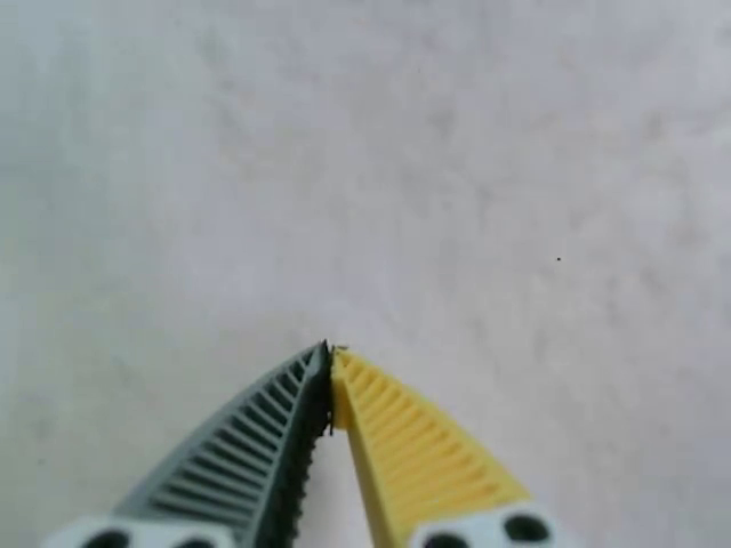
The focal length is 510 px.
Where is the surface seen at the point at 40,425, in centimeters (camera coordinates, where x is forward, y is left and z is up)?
(14.3, 9.1, -4.1)

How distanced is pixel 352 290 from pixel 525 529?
8.0cm

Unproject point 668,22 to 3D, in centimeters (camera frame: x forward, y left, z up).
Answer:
(15.2, -8.9, 7.5)

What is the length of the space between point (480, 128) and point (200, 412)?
11.3 centimetres

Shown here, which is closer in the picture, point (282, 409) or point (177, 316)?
point (282, 409)

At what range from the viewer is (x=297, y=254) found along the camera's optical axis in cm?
14.8

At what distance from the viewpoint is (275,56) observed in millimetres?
158

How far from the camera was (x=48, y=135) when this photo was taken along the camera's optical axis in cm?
15.7

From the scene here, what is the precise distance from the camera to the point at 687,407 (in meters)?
0.136

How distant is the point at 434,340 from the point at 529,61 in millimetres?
88

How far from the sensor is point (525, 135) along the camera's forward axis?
150mm

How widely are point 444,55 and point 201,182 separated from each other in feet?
0.269

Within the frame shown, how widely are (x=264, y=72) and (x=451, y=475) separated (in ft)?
0.415

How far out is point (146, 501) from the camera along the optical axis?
3.28 inches

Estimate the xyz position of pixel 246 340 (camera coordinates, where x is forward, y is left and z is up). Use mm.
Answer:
(144, 34, -18)

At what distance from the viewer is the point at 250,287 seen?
147mm

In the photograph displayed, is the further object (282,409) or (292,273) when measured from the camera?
(292,273)

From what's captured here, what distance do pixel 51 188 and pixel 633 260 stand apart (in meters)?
0.170

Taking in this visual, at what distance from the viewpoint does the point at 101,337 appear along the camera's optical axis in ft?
0.480

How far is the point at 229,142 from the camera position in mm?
154
